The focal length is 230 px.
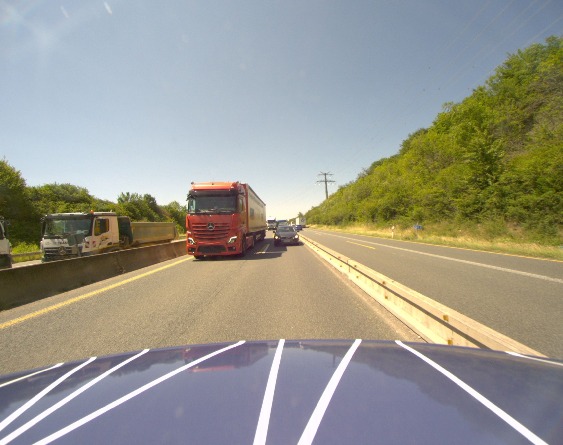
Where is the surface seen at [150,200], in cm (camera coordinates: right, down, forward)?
(-3568, -582, 6175)

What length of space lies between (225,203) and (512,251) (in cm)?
1336

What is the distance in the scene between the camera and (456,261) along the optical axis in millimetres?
8648

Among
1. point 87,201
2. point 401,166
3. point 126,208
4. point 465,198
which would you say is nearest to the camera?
point 465,198

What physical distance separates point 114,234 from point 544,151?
2378 centimetres

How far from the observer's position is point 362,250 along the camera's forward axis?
12614mm

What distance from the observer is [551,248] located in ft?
31.1

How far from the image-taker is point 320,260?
389 inches

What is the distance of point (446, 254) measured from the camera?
10.1m

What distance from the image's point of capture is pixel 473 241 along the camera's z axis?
13.2 meters

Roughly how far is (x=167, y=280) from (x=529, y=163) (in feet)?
58.5

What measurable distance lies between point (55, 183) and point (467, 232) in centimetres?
5695

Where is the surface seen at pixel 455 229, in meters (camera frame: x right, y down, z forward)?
(12.60, 0.49, 16.26)

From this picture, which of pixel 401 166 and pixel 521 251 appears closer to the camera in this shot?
pixel 521 251

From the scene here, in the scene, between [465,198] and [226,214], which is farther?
[465,198]

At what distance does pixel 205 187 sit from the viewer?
34.4 ft

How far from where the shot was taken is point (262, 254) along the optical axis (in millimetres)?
12713

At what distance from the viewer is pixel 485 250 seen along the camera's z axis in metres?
10.7

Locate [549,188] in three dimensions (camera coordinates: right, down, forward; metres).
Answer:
(13.09, -1.63, 11.00)

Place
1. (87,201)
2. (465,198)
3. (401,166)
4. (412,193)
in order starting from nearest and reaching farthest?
(465,198)
(412,193)
(401,166)
(87,201)

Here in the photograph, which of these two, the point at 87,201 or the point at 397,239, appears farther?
the point at 87,201

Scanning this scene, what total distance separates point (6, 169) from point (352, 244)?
134 ft

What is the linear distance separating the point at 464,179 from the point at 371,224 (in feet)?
52.4
